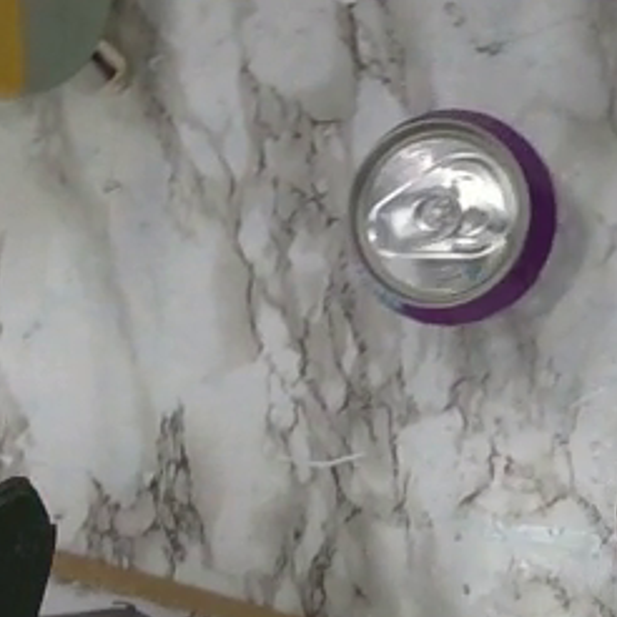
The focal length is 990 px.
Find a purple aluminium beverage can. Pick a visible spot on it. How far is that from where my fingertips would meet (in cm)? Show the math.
Where the fingertips would meet: pixel (332, 499), depth ~ 14.9 cm
Purple aluminium beverage can: pixel (447, 216), depth ~ 28.3 cm
Ahead = object depth - fingertip depth = 28.3 - 14.9 = 13.4 cm
Right of the fingertips ~ 2.6 cm
Down from the fingertips ~ -6.4 cm
Straight-line distance = sqrt(ahead**2 + right**2 + down**2) = sqrt(13.4**2 + 2.6**2 + (-6.4)**2) = 15.1 cm
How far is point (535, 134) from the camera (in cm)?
38.6
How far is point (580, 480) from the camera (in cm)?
38.8
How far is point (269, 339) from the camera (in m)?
0.42
